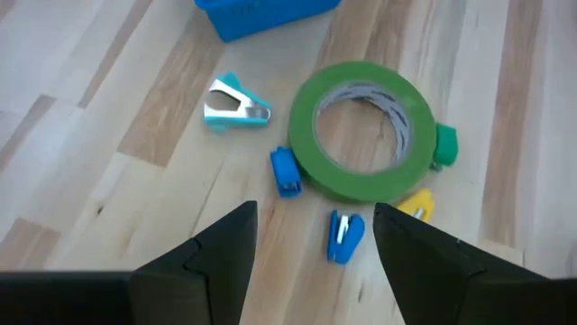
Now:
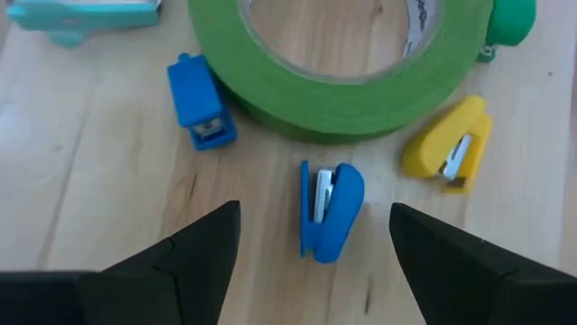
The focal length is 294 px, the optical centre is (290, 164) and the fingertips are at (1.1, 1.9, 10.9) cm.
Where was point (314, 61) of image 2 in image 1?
[344, 160]
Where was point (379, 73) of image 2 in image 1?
[378, 170]
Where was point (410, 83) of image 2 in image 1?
[392, 178]
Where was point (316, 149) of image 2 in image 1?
[341, 206]
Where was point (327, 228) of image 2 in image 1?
[343, 247]
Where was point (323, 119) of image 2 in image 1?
[346, 189]
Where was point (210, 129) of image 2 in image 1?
[289, 187]
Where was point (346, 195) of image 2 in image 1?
[355, 230]
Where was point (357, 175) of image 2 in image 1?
[361, 220]
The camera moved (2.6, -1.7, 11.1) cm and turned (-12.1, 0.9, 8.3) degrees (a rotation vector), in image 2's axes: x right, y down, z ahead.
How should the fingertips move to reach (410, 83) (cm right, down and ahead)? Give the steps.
Same point in image 1: (392, 178)
Lens distortion: small
Corrected for the turn = (392, 178) rotated by (12.1, -0.9, -8.3) degrees = (385, 101)
Disparity in x = 385 - 410 = -25 px
Pixels from centre = 385 - 290 = 95 px
Depth = (focal length · move right - pixels from centre · move ahead) / disparity = (294 · 2.6 - 95 · 11.1) / (-25) = (764.4 - 1054.5) / (-25) = -290.1 / (-25) = 11.6 cm
Right of the camera = (x - centre x) · depth / focal length = (410 - 290) · 11.6 / 294 = 4.7 cm
Down from the camera = (y - centre y) · depth / focal length = (83 - 164) · 11.6 / 294 = -3.2 cm
From the fingertips = (right, down, depth) - fingertips = (4.7, -3.2, 11.6) - (1.1, 1.9, 10.9) = (3.6, -5.1, 0.7) cm
Between the fingers? no
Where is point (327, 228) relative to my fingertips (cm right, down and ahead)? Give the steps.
Same point in image 1: (343, 247)
Lens distortion: small
Corrected for the turn = (343, 247) rotated by (12.1, -0.9, -8.3) degrees = (343, 175)
Disparity in y = 175 - 228 = -53 px
Pixels from centre = 175 - 164 = 11 px
Depth = (focal length · move down - pixels from centre · move ahead) / disparity = (294 · (-1.7) - 11 · 11.1) / (-53) = (-499.8 - 122.1) / (-53) = -621.9 / (-53) = 11.7 cm
Right of the camera = (x - centre x) · depth / focal length = (327 - 290) · 11.7 / 294 = 1.5 cm
Down from the camera = (y - centre y) · depth / focal length = (228 - 164) · 11.7 / 294 = 2.5 cm
From the fingertips = (right, down, depth) - fingertips = (1.5, 2.5, 11.7) - (1.1, 1.9, 10.9) = (0.4, 0.6, 0.8) cm
Between the fingers? yes
